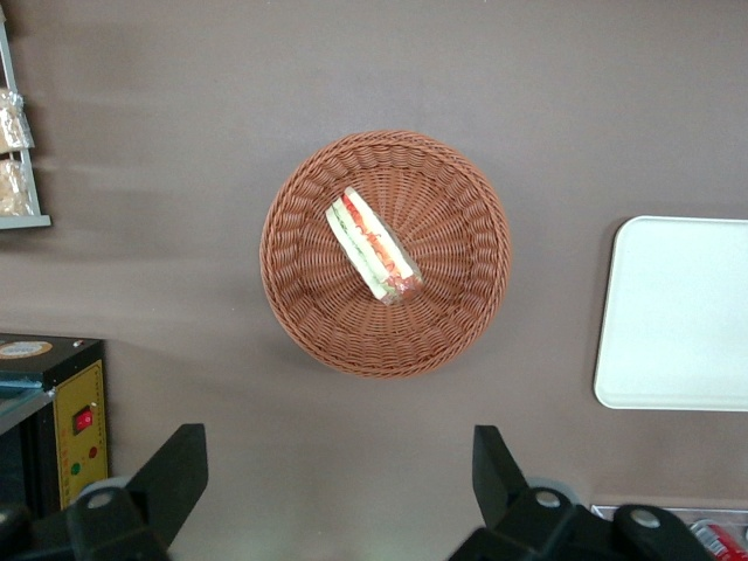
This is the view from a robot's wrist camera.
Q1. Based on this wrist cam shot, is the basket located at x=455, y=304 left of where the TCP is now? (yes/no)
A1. no

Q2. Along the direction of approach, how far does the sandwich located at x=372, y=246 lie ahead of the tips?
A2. 0.331 m

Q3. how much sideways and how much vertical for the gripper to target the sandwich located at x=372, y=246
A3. right by 0.009 m; up by 0.041 m

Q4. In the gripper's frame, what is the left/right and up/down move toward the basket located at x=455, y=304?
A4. right by 0.114 m; down by 0.040 m

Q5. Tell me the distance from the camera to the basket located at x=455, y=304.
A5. 0.581 m

